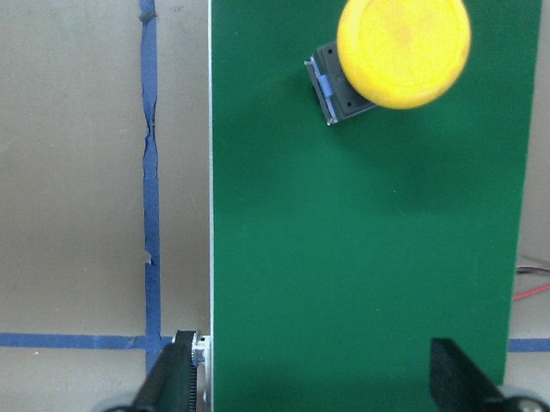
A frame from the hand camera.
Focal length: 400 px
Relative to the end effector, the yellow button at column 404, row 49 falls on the right.
